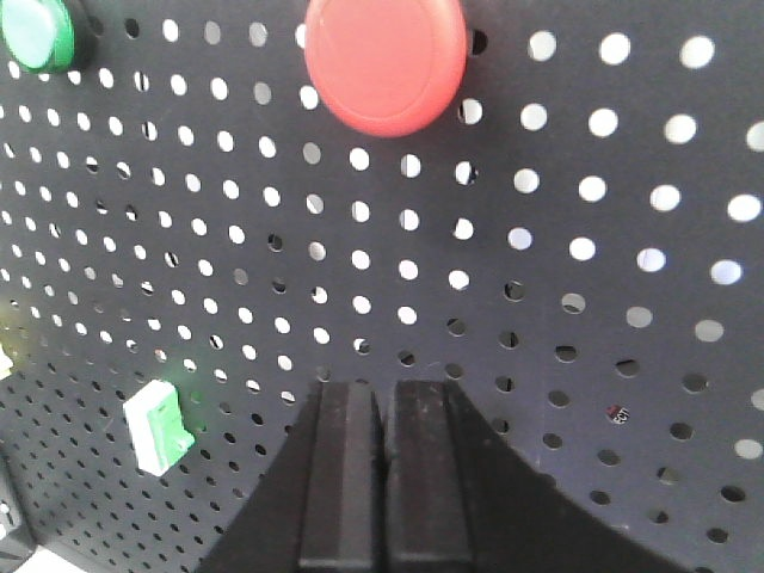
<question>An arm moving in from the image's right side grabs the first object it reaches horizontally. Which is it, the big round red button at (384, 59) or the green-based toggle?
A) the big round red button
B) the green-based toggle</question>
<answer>A) the big round red button</answer>
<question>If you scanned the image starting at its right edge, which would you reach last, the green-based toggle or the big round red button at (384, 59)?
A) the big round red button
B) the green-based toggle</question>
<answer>B) the green-based toggle</answer>
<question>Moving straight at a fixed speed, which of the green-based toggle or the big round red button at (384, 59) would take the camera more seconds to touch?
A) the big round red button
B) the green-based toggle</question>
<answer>B) the green-based toggle</answer>
